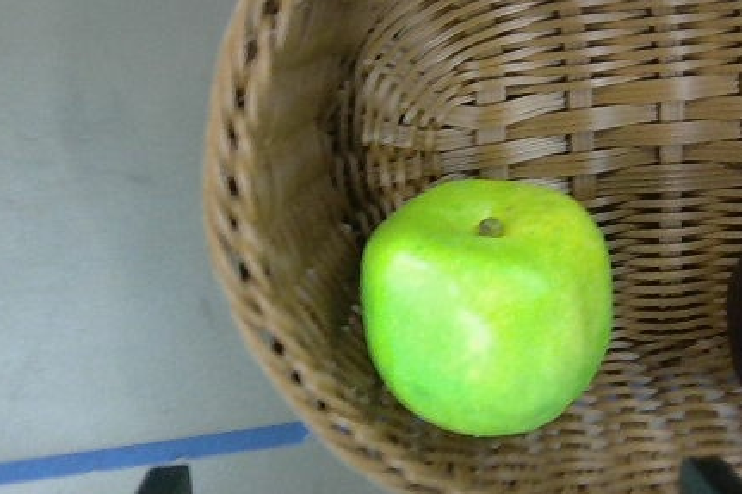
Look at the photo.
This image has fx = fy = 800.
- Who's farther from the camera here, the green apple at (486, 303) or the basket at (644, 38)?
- the basket
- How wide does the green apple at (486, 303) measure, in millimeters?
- approximately 79 millimeters
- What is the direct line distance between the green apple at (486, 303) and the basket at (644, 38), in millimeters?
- approximately 119 millimeters
